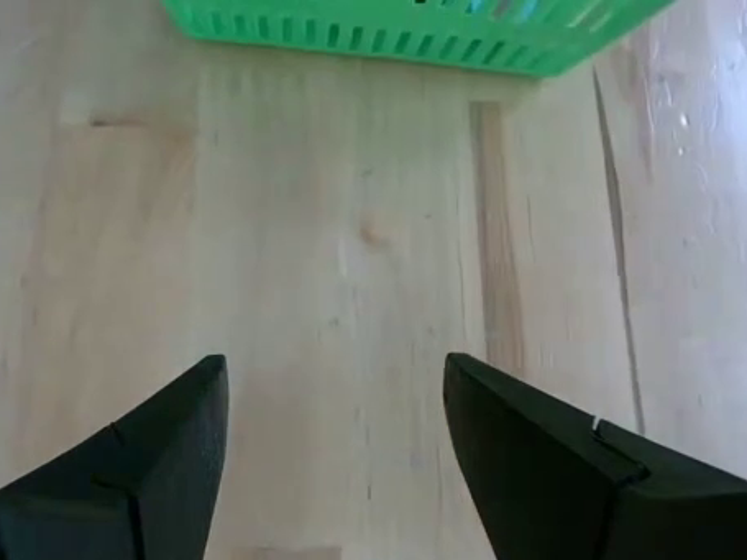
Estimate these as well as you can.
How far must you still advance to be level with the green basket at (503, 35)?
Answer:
The forward distance from the fingertips along the gripper's pointing direction to the green basket at (503, 35) is 0.072 metres.
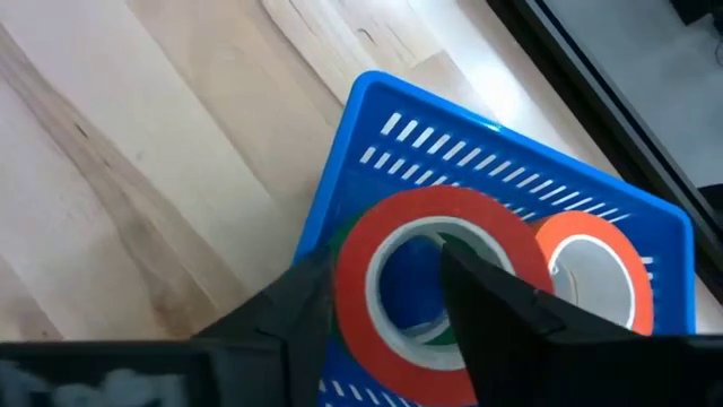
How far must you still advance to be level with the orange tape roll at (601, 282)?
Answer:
The forward distance from the fingertips along the gripper's pointing direction to the orange tape roll at (601, 282) is 0.032 metres.
